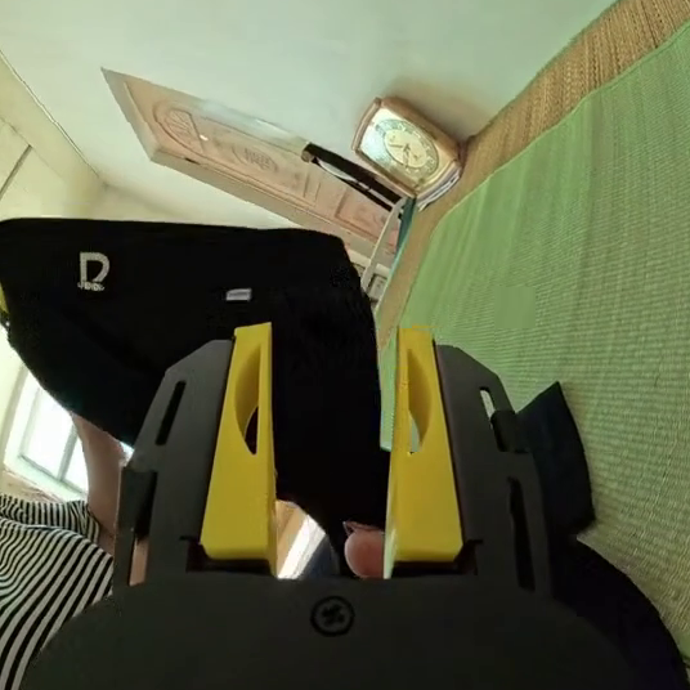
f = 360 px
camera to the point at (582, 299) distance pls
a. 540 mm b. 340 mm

b

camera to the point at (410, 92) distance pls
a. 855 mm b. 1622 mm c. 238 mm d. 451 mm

a

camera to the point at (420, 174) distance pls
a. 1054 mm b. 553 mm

a

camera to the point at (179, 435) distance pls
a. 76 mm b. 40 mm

a

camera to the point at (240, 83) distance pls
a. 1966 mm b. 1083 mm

b

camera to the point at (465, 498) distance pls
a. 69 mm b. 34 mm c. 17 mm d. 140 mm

a

